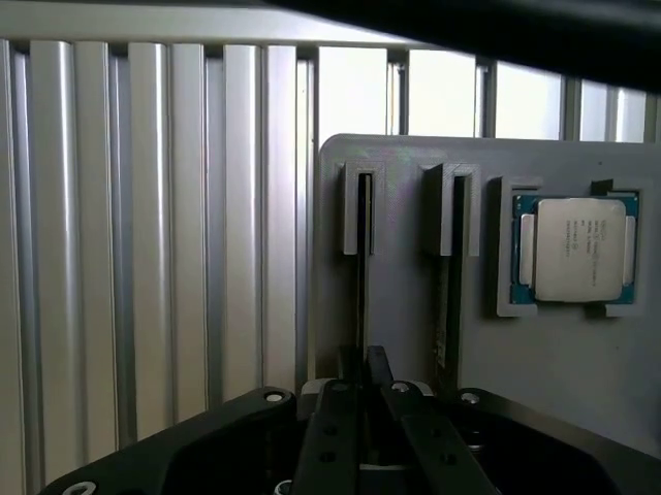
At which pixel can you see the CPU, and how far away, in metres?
(579, 249), 0.163 metres

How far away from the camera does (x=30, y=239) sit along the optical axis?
174mm

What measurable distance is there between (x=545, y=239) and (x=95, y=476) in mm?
164

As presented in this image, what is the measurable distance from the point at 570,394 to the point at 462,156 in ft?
0.387

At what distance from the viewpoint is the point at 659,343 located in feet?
0.599

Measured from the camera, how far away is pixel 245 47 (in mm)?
174

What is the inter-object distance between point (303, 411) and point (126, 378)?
0.112m

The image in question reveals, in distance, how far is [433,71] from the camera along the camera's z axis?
0.586 feet

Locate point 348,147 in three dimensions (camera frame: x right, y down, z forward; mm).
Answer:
(8, -45, 173)

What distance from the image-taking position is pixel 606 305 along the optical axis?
16.9cm

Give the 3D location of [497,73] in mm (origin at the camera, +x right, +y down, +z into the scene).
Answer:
(75, -80, 181)

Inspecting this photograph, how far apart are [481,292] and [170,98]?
159 millimetres

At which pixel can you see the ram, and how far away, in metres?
[363, 259], 0.158 metres

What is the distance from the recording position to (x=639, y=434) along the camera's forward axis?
0.605ft

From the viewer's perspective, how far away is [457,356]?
15.5 cm

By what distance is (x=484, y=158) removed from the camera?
17.5cm
